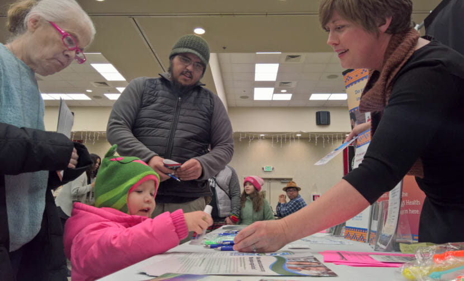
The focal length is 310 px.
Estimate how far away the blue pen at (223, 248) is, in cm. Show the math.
Edge pixels: (215, 248), (233, 247)
Actual size across the view: about 5.3 cm
Size in pixels = sqrt((233 - 215)^2 + (248 - 247)^2) = 18 px
Distance from the camera = focal length * actual size / size in pixels = 310 * 5.3 / 18 = 91.3 cm
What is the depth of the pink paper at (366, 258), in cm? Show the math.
Edge pixels: (321, 255), (414, 259)
Actual size across the view: about 23.7 cm
Size in pixels = sqrt((414 - 321)^2 + (259 - 255)^2) = 93 px
Distance from the camera = focal length * actual size / size in pixels = 310 * 23.7 / 93 = 79.0 cm
